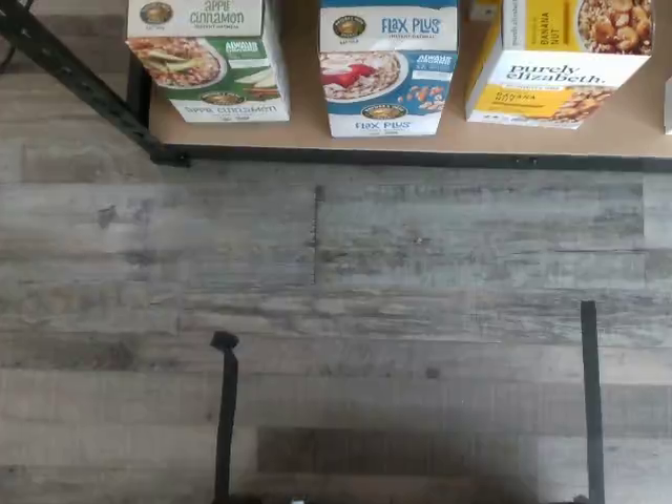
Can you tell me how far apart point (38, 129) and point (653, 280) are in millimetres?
833

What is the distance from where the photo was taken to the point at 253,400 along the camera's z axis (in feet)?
2.67

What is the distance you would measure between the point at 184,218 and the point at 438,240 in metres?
0.34

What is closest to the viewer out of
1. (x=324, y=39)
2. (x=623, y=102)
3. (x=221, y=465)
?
(x=324, y=39)

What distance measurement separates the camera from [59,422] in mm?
824

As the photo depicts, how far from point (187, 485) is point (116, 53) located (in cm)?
57.9

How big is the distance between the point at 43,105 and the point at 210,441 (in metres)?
0.51

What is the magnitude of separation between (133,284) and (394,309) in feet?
1.13

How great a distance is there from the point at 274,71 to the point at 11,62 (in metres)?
0.47

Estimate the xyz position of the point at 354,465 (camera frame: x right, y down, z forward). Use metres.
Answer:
(0.012, 0.254, 0.799)

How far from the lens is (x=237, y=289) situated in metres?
0.83

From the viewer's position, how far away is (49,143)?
34.01 inches

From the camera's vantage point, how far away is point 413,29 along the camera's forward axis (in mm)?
561

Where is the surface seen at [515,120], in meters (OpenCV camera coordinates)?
(0.196, -0.165, 0.732)

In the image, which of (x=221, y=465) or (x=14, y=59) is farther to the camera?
(x=14, y=59)

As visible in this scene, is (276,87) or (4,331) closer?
(276,87)

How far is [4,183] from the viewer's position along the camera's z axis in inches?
33.89

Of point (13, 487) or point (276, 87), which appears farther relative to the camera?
point (13, 487)

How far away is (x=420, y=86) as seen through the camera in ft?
2.04

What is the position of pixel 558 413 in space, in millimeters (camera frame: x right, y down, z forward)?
(265, 186, 791)

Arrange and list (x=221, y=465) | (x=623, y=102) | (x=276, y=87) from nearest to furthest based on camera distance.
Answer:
(x=276, y=87) < (x=623, y=102) < (x=221, y=465)

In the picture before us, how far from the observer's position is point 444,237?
0.82m

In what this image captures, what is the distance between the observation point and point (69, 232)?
849 millimetres
